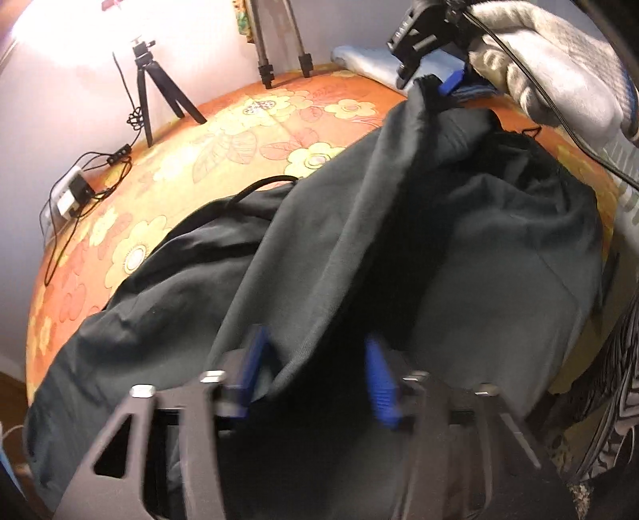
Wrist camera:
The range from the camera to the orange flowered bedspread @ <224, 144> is 10.9 inches.
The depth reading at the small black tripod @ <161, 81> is 10.5 inches.
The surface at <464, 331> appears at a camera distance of 4.6 inches.
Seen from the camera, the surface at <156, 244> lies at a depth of 7.9 inches.
